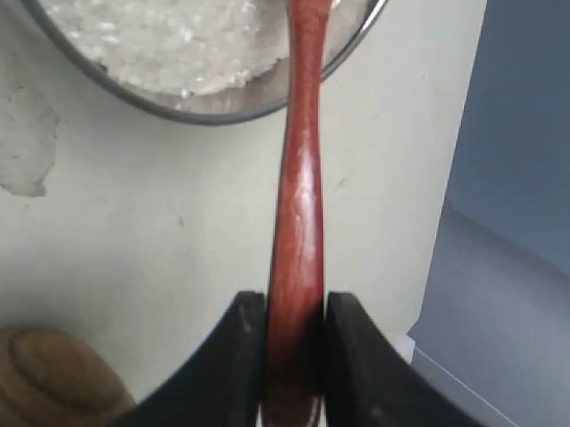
### From the camera, how far is the spot at pixel <224, 344>?
The depth is 9.1 cm.

### The spot at pixel <159, 79> — depth?
I'd say 12.2 cm.

### How far does the camera sit from the spot at pixel <267, 238>?
Estimated at 31.6 cm.

### As seen in the photo, which lies farther from the camera: the spot at pixel <537, 46> or the spot at pixel <313, 338>?
I think the spot at pixel <537, 46>.

### Estimate the true distance between the spot at pixel <75, 49> and the spot at pixel <159, 79>.
approx 2.6 cm

### Give me the depth of the spot at pixel <75, 49>.
The depth is 9.9 cm.

### What's the spatial distance between the spot at pixel <224, 344> and the spot at pixel <267, 238>?
It comes to 22.5 cm.

